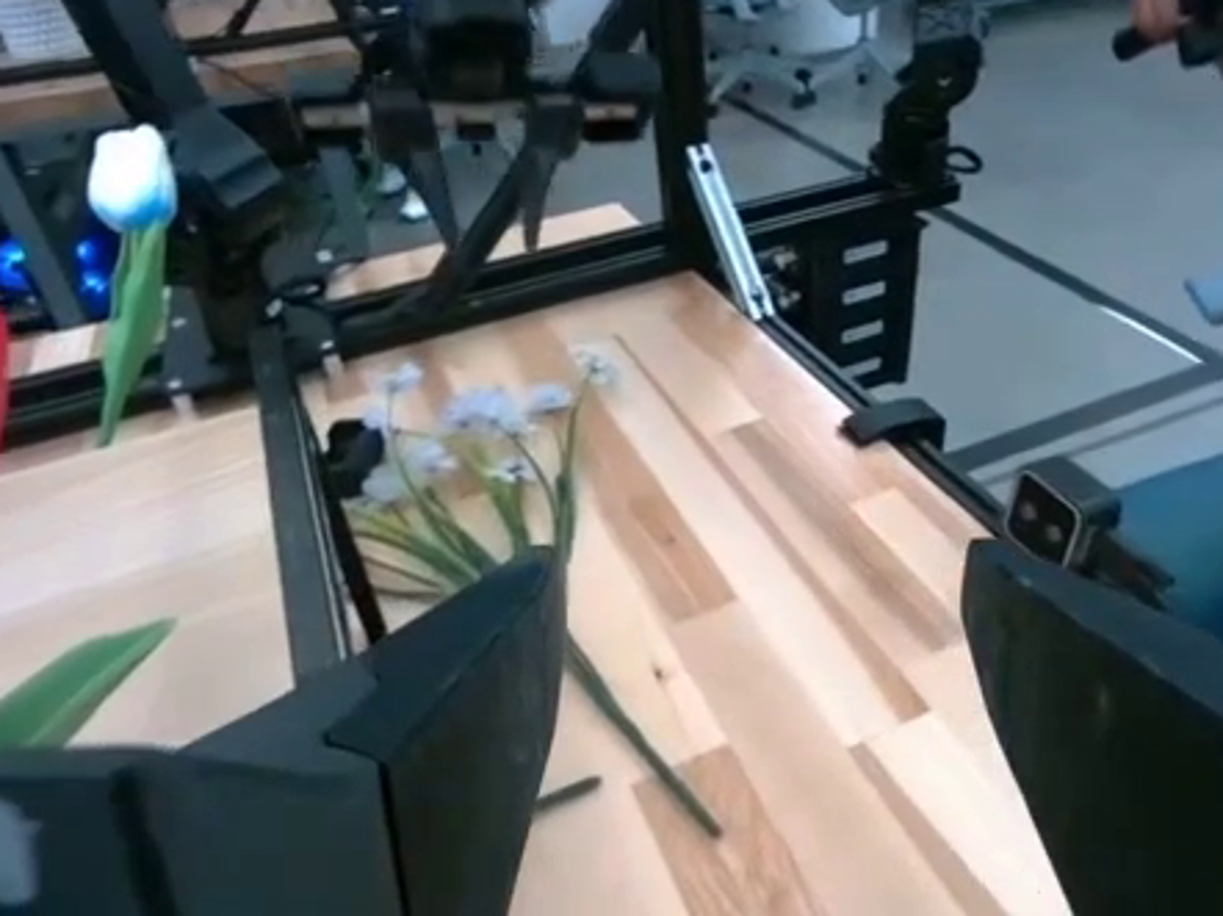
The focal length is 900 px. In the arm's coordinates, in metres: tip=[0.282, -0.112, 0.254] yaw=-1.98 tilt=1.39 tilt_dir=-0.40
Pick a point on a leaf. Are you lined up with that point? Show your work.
Leaf: at (53, 704)
Going straight down, the gripper lands: below the image
Gap right in the image ≈ -0.124 m
Gap up in the image ≈ 0.024 m
Image right, in the arm's axes = (cos(yaw), sin(yaw)) = (cos(-1.98), sin(-1.98)) = (-0.398, -0.917)
Image up, in the arm's axes = (-sin(yaw), cos(yaw)) = (0.917, -0.398)
Move = gap right × image right + gap up × image up = -0.124 × (-0.398, -0.917) + 0.024 × (0.917, -0.398) = (0.071, 0.104) m
New position = tip + move = (0.282, -0.112) + (0.071, 0.104) = (0.353, -0.008) m
Distance to move = √(0.071² + 0.104²) = 0.126 m
Lined up (within 0.02 m)? 0.126 ≥ 0.02, so no
